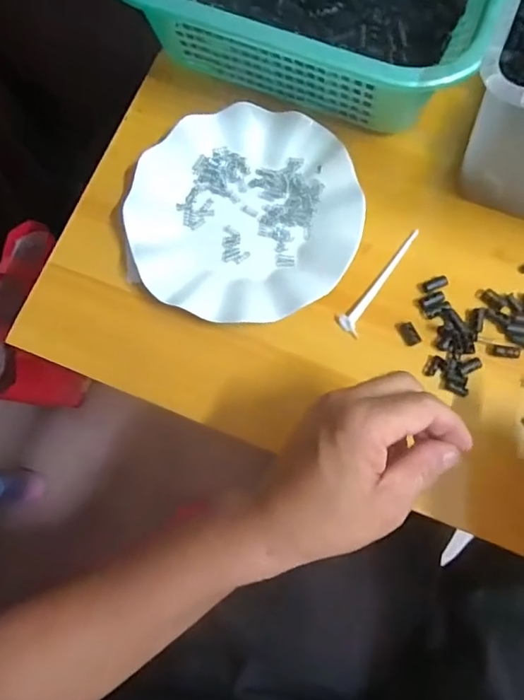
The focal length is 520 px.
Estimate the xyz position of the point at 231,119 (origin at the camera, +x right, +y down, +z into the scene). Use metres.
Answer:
(-0.026, -0.192, 0.434)

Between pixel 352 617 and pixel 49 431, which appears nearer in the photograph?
pixel 352 617

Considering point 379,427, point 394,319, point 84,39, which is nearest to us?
point 379,427

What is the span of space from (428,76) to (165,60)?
24.9 centimetres

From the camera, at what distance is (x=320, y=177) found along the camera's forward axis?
16.84 inches

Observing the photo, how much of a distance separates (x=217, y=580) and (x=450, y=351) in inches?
9.39

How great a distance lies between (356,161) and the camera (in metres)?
0.453

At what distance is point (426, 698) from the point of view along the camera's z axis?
42.2 cm

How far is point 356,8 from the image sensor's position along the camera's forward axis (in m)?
0.428

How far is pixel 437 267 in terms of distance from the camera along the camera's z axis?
1.374 ft

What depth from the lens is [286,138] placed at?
0.433 metres

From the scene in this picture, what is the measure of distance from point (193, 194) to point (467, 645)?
1.448ft

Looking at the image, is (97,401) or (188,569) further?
(97,401)

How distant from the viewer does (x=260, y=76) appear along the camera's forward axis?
0.427m

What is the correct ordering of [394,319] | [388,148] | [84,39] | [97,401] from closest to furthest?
[394,319] → [388,148] → [84,39] → [97,401]

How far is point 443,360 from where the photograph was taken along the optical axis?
39.7 centimetres

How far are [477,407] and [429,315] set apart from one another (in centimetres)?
7.8

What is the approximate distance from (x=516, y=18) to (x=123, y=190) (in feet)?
1.173

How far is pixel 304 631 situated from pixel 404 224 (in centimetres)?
34.2

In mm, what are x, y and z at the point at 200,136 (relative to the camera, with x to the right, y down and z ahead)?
(-52, -178, 435)

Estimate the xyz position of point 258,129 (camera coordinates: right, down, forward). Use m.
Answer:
(-0.003, -0.184, 0.435)

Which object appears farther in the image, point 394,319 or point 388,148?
point 388,148

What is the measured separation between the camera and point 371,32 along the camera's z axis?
429 mm
